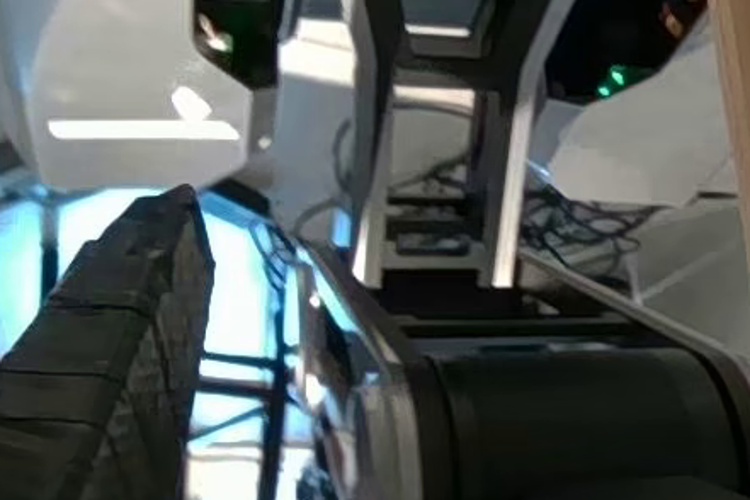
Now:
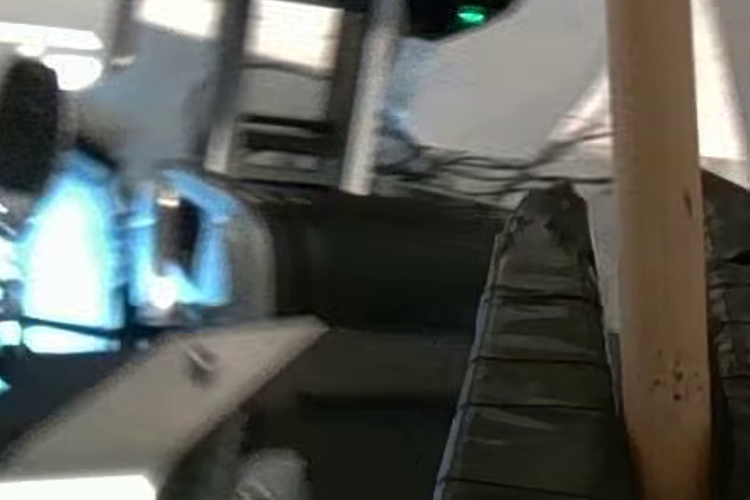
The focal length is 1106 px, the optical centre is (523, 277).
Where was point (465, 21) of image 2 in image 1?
[614, 82]
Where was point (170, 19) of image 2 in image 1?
[310, 68]
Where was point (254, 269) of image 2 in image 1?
[397, 445]
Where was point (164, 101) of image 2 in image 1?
[308, 143]
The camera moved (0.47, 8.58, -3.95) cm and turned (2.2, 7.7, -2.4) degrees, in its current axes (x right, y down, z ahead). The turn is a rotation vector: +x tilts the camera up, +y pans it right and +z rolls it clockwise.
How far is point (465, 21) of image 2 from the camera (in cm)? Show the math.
Match in image 1: (614, 82)
Lens distortion: small
Corrected for the turn = (614, 82) rotated by (-2.2, -7.7, 2.4) degrees = (472, 127)
Disparity in y = 127 - 21 = 106 px
Pixels from centre = 127 - 277 = -150 px
Depth = (focal length · move down - pixels from centre · move ahead) / disparity = (1106 · 8.58 - (-150) · (-3.95)) / 106 = (9489.48 - 592.5) / 106 = 8896.98 / 106 = 83.9 cm
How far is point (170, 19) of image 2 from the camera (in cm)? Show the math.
Match in image 1: (310, 68)
Lens distortion: small
Corrected for the turn = (310, 68) rotated by (-2.2, -7.7, 2.4) degrees = (161, 93)
Disparity in y = 93 - 19 = 74 px
Pixels from centre = 93 - 277 = -184 px
Depth = (focal length · move down - pixels from centre · move ahead) / disparity = (1106 · 8.58 - (-184) · (-3.95)) / 74 = (9489.48 - 726.8) / 74 = 8762.68 / 74 = 118.4 cm
